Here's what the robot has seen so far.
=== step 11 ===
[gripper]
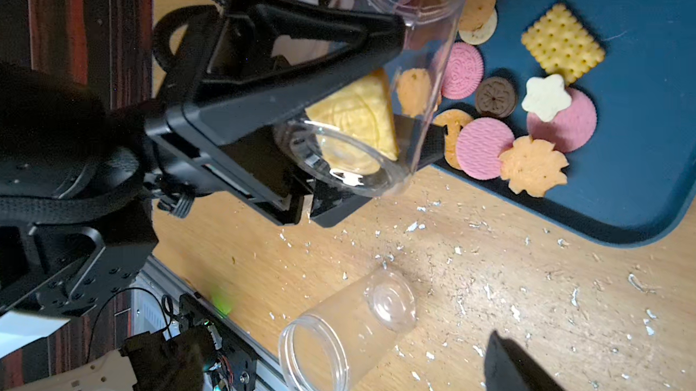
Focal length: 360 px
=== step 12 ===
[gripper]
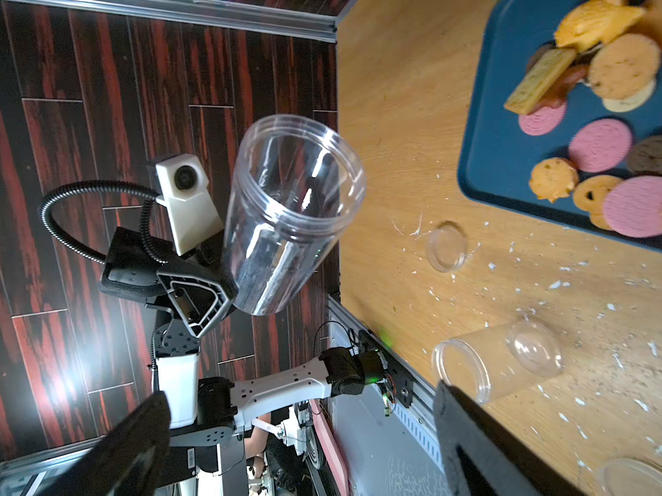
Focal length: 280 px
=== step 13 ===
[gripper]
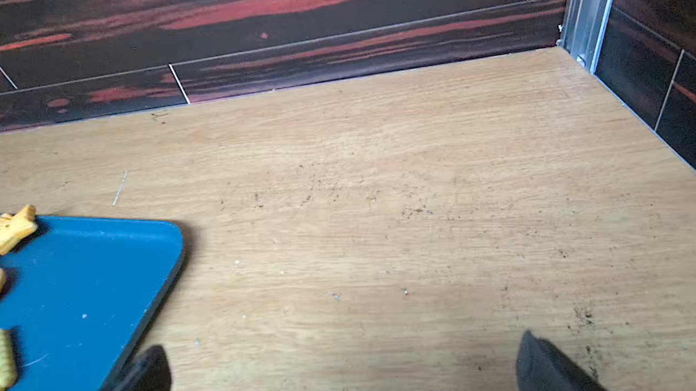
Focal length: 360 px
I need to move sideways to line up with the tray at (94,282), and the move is 7.2 inches left.
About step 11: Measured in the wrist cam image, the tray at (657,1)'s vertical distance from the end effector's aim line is 2.6 inches up.
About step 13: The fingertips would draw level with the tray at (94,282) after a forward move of 5.3 inches.
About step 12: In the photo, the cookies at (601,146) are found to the right of the gripper.
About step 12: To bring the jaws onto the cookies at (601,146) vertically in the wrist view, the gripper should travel 2.0 inches up.
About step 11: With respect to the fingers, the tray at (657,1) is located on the right.
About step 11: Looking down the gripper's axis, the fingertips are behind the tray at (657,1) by 6.9 inches.
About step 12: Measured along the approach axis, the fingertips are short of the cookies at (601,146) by 7.8 inches.
